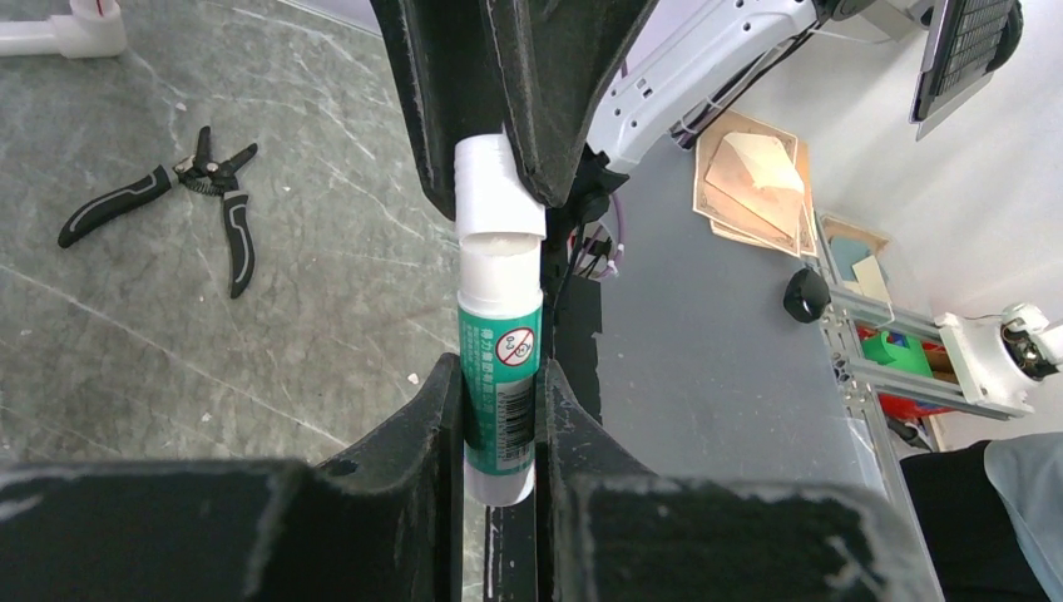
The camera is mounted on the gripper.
- Would you mind estimating how wide the glue stick is? I need it in inches. Answer in JSON.
- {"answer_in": 0.7}
- Give the depth of the glue stick relative to the camera. I need it in inches. Answer in JSON.
- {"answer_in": 4.3}
